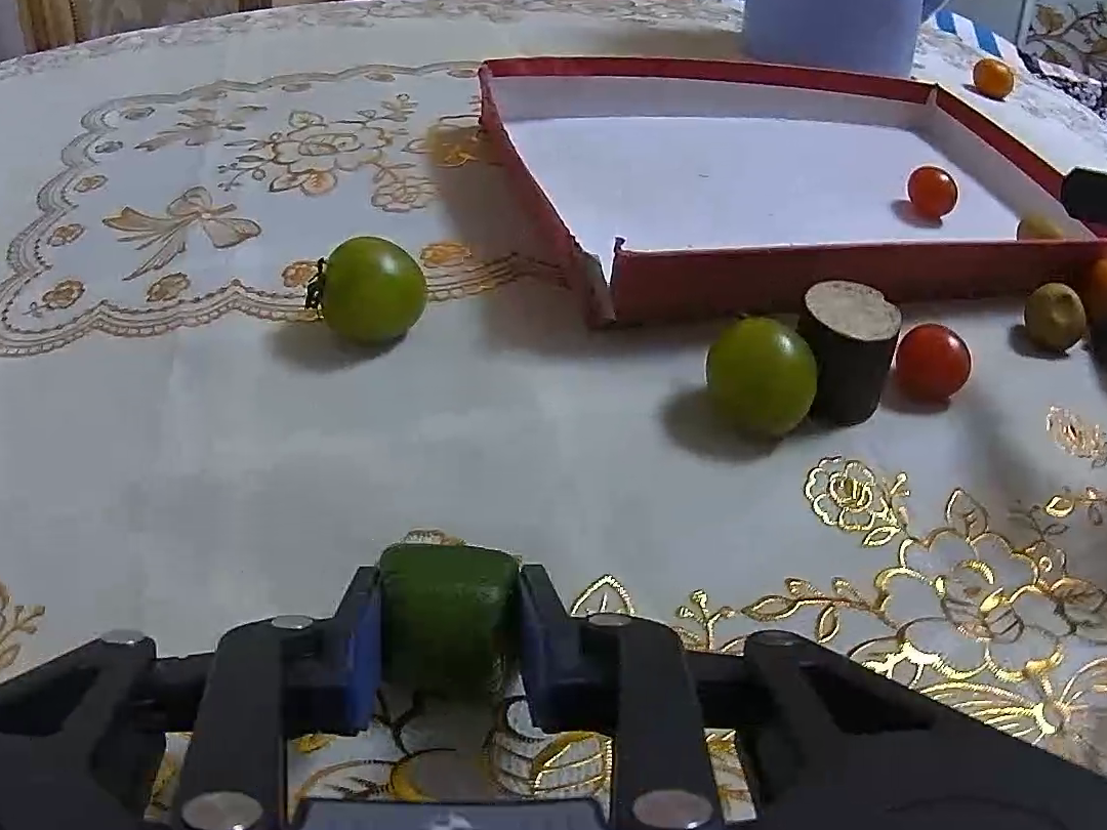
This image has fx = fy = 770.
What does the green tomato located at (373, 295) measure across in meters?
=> I'd say 0.034 m.
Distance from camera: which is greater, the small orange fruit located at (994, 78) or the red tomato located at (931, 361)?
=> The small orange fruit, I'd say.
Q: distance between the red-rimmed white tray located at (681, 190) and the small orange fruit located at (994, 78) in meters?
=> Around 0.494 m.
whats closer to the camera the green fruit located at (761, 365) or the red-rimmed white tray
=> Should be the green fruit.
